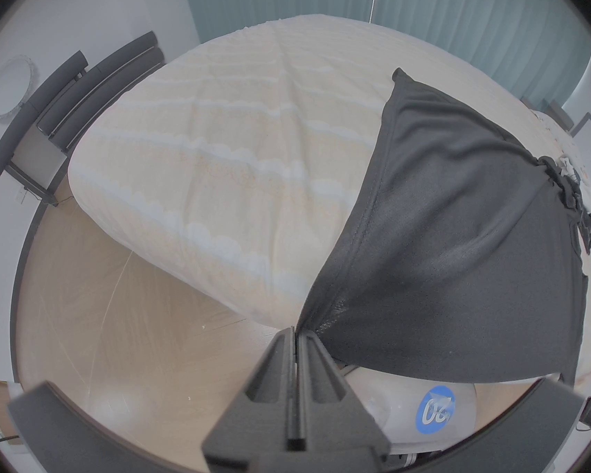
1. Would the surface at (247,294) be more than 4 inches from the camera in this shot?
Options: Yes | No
Yes
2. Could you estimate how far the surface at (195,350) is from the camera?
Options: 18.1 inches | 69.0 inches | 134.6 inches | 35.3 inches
18.1 inches
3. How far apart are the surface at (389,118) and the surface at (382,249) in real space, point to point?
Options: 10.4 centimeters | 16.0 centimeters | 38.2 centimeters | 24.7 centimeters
16.0 centimeters
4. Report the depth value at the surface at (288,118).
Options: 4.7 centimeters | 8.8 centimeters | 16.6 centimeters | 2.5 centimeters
16.6 centimeters
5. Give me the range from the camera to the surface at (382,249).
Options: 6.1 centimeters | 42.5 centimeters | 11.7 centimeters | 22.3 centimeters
11.7 centimeters
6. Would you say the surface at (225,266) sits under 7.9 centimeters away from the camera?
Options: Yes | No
No
